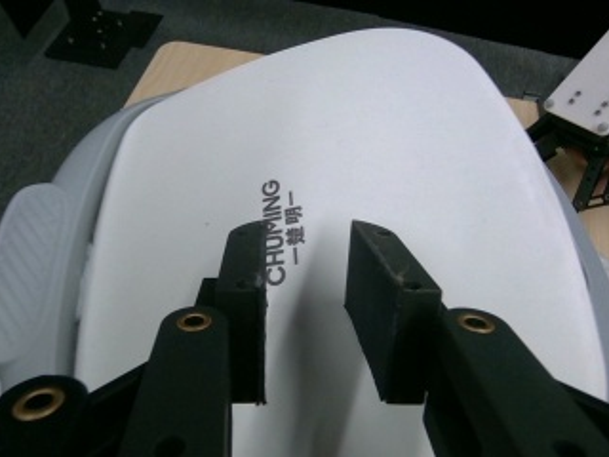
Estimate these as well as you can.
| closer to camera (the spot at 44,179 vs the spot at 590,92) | The spot at 590,92. |
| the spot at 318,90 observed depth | 179 millimeters. |
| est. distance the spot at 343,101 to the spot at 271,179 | 47 millimeters. |
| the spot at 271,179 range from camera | 161 millimeters. |
